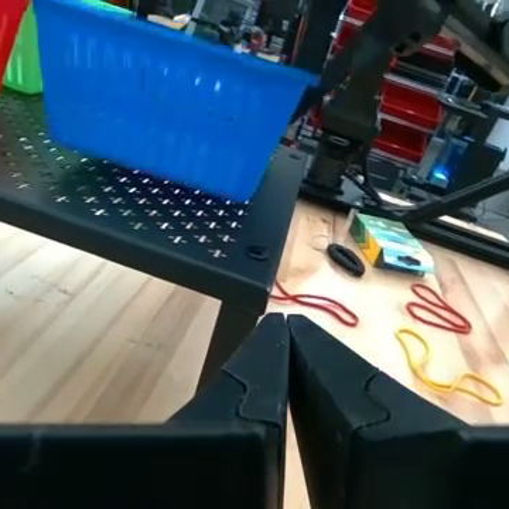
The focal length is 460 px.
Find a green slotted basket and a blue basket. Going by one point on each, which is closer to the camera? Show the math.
Green slotted basket: pixel (23, 79), depth ≈ 27.3 cm
Blue basket: pixel (171, 105), depth ≈ 18.2 cm
Comparison: 18.2 < 27.3
Closer to the camera: blue basket
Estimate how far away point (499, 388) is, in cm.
39.8
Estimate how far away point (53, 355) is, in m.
0.288
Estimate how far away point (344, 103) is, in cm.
60.3
